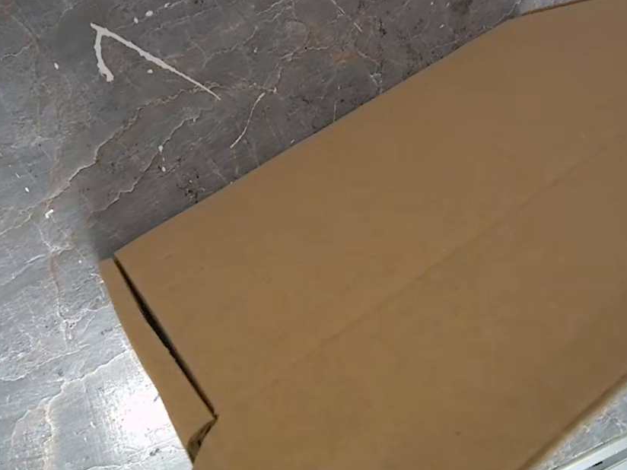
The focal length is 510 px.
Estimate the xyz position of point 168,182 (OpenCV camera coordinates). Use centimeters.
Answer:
(-7.7, -2.5, 25.7)

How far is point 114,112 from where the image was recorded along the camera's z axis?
0.242 metres

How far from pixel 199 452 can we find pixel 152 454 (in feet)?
0.652

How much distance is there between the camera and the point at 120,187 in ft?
0.808

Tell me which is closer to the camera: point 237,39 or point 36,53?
point 36,53

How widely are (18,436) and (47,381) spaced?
0.101 ft

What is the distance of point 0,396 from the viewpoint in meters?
0.230

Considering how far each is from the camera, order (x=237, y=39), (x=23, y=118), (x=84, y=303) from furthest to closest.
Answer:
(x=237, y=39) → (x=84, y=303) → (x=23, y=118)

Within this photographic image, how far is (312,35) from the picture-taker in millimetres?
284

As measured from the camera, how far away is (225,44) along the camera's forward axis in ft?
0.864

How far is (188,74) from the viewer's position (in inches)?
10.09

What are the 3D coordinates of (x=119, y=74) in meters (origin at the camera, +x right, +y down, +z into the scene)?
(-0.096, -0.074, 0.241)

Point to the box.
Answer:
(480, 270)

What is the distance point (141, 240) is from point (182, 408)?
0.483ft

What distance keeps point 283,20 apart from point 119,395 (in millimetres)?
206

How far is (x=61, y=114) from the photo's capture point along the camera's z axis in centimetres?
23.0

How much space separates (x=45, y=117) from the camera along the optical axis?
0.227 meters
